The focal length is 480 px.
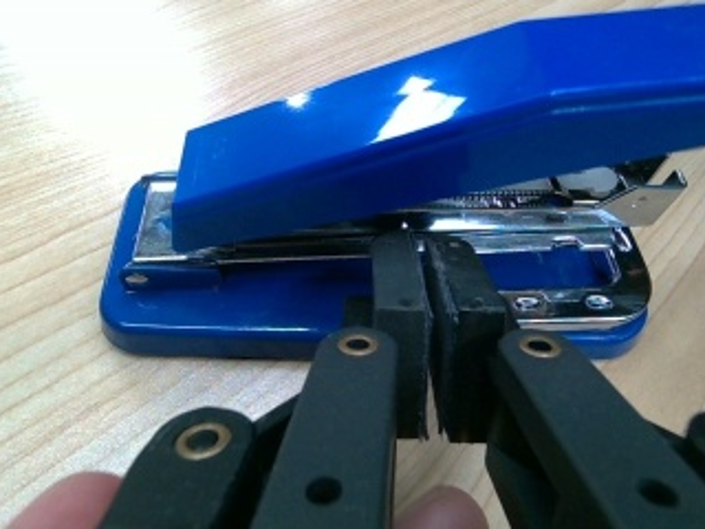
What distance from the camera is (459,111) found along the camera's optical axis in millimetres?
73

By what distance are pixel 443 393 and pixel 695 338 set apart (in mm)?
98

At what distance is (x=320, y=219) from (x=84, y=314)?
0.222ft

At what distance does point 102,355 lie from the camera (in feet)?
0.359

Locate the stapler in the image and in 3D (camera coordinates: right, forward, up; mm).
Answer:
(432,188), at (14, 80, 13)

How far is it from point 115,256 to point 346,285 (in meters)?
0.056

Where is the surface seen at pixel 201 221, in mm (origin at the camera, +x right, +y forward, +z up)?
(-27, 88, 8)

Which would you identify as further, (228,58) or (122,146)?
(228,58)

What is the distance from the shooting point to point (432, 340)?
7.1 centimetres

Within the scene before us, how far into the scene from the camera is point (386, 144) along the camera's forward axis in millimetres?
76

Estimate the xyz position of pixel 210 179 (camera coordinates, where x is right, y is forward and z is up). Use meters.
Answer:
(-0.025, 0.086, 0.015)

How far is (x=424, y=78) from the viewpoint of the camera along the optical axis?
3.17 inches

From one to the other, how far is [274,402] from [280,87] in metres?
0.113

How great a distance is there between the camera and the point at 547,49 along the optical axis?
2.96 inches

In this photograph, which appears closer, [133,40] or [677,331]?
[677,331]

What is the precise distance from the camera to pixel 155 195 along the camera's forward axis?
0.117 metres

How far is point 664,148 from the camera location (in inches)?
3.12

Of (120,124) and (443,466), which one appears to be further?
(120,124)
